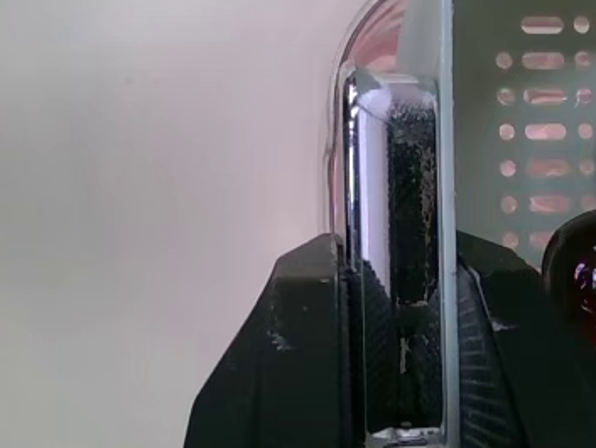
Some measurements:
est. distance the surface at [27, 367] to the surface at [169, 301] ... 2 inches
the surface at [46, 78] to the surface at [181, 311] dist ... 4 inches
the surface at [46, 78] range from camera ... 9 inches
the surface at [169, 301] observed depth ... 9 inches
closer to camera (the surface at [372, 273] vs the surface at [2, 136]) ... the surface at [372, 273]
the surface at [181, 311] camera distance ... 9 inches
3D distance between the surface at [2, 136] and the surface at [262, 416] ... 8 inches
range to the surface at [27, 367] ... 9 inches
